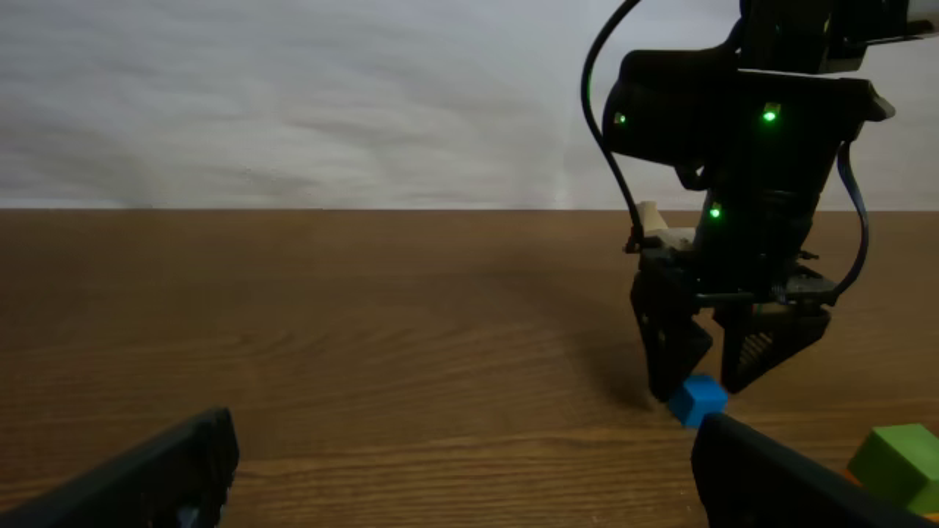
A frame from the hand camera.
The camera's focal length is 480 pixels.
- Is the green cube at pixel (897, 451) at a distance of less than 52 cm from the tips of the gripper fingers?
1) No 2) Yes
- 2
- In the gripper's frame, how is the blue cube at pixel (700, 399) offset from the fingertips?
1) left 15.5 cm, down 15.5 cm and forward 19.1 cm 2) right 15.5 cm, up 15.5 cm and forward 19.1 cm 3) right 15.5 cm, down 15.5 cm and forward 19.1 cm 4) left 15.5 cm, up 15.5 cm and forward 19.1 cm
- 3
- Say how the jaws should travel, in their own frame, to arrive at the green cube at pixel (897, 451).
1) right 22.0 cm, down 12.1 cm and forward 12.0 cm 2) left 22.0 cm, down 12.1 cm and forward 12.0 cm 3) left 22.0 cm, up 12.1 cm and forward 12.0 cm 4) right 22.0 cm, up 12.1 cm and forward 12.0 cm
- 1
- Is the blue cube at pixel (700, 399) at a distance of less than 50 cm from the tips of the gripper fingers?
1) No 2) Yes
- 2
